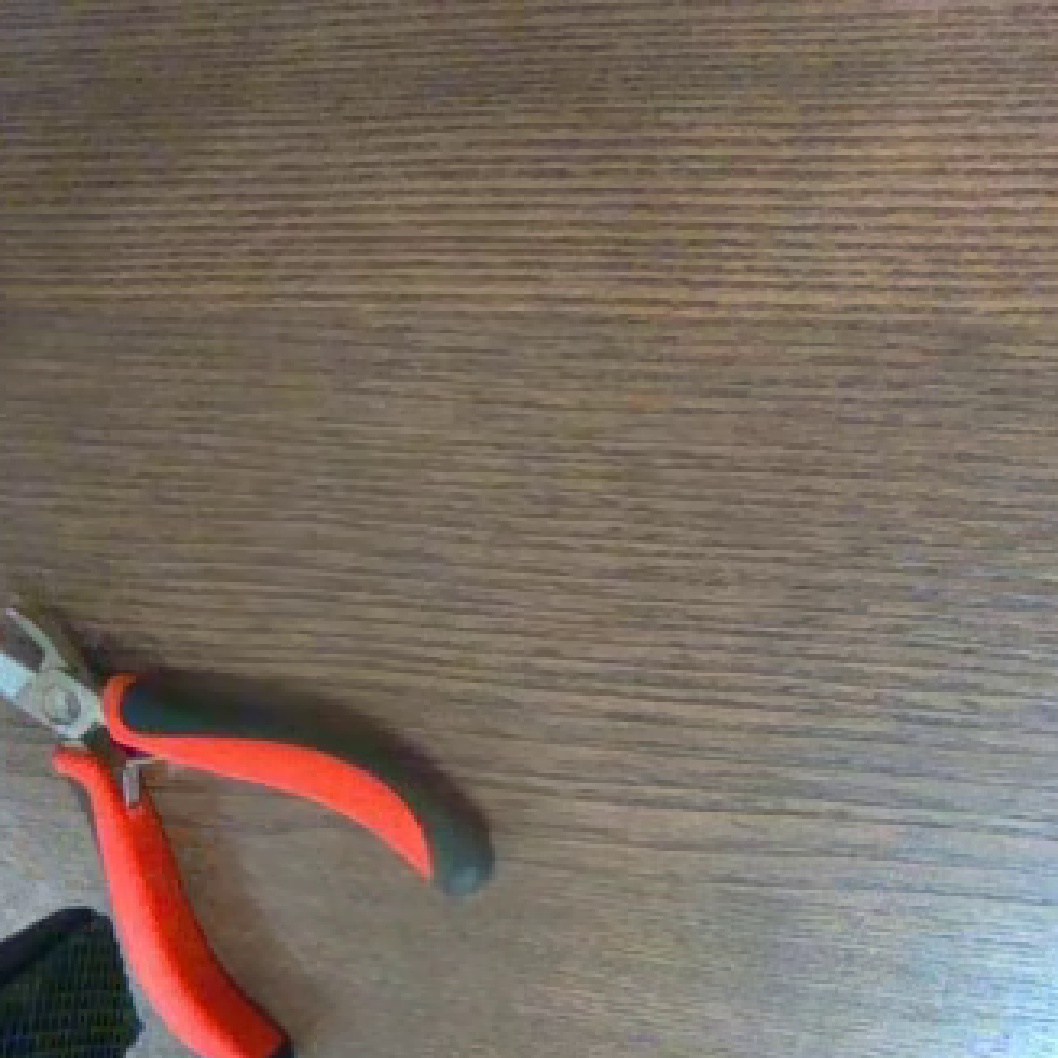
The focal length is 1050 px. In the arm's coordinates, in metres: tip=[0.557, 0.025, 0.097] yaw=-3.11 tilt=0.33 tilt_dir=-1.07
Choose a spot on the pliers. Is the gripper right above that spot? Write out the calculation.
Pliers: pixel (121, 723)
Going straight down, the gripper lands at: (704, 693)
Gap right in the picture ≈ -0.112 m
Gap up in the picture ≈ -0.008 m
Picture right, in the arm's axes = (cos(yaw), sin(yaw)) = (cos(-3.11), sin(-3.11)) = (-1.000, -0.032)
Picture up, in the arm's axes = (-sin(yaw), cos(yaw)) = (0.032, -1.000)
Move = gap right × picture right + gap up × picture up = -0.112 × (-1.000, -0.032) + (-0.008) × (0.032, -1.000) = (0.112, 0.012) m
Target = tip + move = (0.557, 0.025) + (0.112, 0.012) = (0.669, 0.037) m
Distance to move = √(0.112² + 0.012²) = 0.113 m
Lined up (within 0.02 m)? 0.113 ≥ 0.02, so no
